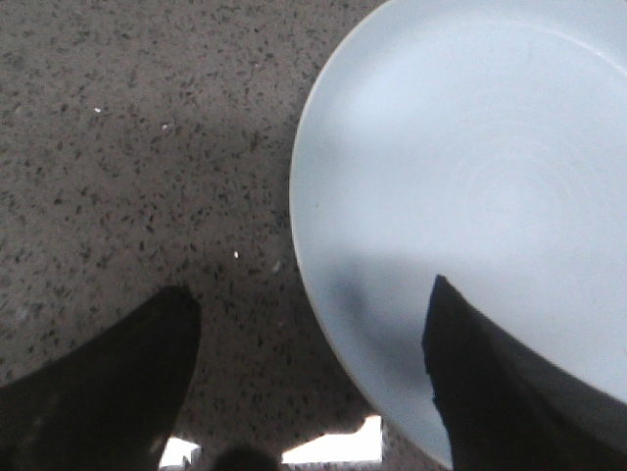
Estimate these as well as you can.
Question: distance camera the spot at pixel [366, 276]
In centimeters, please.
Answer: 17.4

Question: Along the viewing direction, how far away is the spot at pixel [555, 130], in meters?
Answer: 0.196

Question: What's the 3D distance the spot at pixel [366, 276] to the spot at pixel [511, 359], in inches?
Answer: 3.6

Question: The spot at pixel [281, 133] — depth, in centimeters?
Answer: 18.4

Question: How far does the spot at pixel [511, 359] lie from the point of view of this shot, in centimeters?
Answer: 8.3

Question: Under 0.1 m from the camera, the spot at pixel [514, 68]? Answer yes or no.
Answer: no

